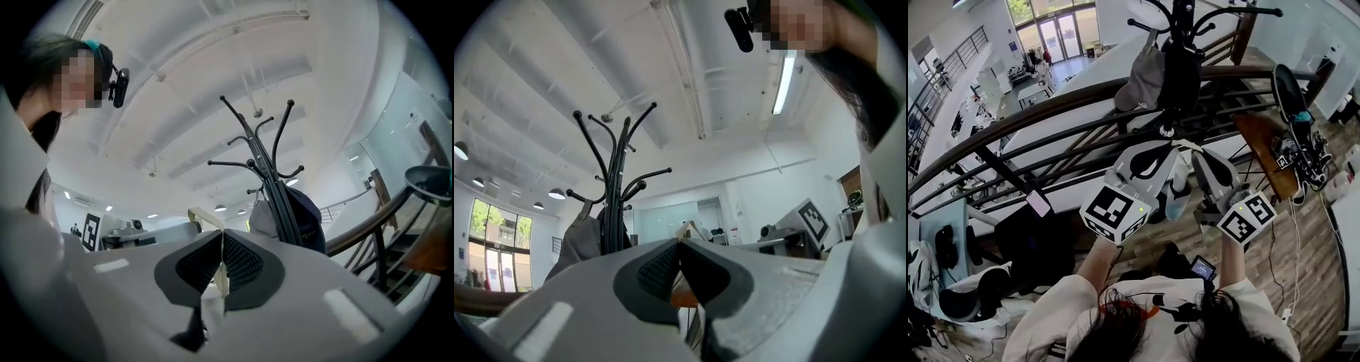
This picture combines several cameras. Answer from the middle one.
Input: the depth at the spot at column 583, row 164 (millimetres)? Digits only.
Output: 2976
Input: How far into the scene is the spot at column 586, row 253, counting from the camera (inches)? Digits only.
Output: 6.8
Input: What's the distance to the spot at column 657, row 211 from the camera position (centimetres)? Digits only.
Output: 434.8
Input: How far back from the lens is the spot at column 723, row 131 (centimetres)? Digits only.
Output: 270.5
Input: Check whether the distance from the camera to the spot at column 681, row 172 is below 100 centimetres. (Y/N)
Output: N
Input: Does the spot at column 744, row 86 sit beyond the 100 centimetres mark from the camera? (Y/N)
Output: Y
